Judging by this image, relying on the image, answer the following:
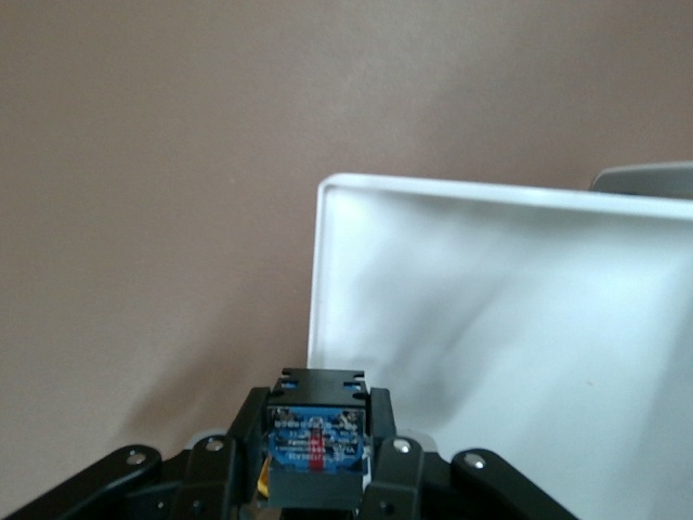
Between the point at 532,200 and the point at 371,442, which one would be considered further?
the point at 532,200

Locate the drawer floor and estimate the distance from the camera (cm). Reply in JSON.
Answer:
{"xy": [509, 325], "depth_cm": 19.3}

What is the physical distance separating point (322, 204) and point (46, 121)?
8.47 inches

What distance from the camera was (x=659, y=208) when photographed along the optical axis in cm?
14.9

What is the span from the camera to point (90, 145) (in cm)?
27.7

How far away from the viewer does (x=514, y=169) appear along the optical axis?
25.4cm

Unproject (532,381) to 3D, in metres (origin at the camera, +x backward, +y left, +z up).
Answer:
(-0.195, -0.086, -0.056)

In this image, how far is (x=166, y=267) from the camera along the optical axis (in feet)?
0.951

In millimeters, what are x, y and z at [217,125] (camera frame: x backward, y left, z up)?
(-266, 84, 87)

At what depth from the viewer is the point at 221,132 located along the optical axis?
267 mm

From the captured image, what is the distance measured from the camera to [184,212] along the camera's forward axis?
280 millimetres

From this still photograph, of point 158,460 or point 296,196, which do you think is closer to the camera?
point 158,460

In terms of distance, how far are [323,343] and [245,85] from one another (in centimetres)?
16.6

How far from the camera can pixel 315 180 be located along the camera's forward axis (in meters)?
0.267

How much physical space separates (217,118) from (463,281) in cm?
18.4

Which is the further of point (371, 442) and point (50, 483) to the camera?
point (50, 483)

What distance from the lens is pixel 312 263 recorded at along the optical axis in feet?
0.916
